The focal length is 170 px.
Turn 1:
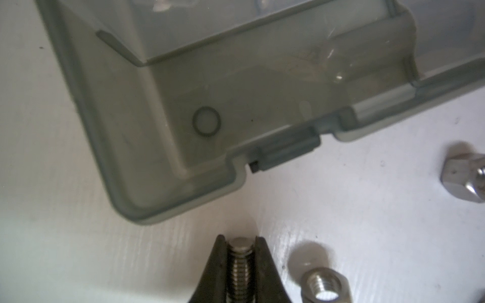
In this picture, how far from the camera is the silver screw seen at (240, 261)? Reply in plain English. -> 7.4 cm from the camera.
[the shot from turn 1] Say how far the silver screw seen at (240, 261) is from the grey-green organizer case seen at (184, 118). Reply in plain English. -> Roughly 7.1 cm in a straight line.
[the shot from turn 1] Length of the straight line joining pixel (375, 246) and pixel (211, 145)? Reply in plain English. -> It comes to 11.0 cm.
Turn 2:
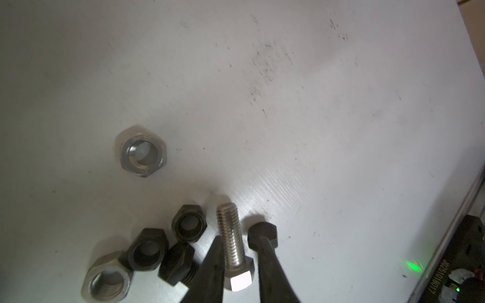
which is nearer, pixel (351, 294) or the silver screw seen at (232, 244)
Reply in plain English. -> The silver screw seen at (232, 244) is closer to the camera.
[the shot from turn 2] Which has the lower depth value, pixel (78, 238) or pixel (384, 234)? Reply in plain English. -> Pixel (78, 238) is closer.
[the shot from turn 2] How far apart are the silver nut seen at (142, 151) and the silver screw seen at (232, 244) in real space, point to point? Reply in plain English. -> My estimate is 8.0 cm.
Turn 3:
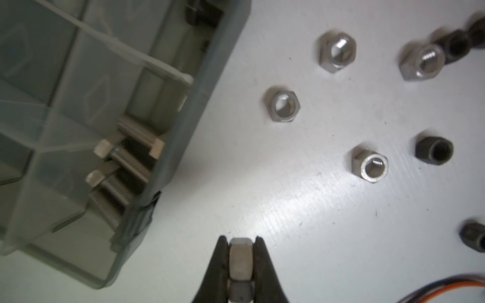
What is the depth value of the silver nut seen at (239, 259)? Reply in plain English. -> 7.5 cm from the camera.
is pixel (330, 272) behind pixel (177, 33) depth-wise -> yes
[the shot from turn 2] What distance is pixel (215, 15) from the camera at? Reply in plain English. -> Depth: 12.0 cm.
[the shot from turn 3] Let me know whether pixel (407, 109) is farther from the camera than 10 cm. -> yes
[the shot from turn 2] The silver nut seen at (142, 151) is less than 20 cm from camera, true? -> yes
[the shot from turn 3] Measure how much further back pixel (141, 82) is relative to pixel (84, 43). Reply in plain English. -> 5.3 cm more distance.
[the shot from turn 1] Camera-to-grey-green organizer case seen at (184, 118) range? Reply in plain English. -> 9.0 cm from the camera.
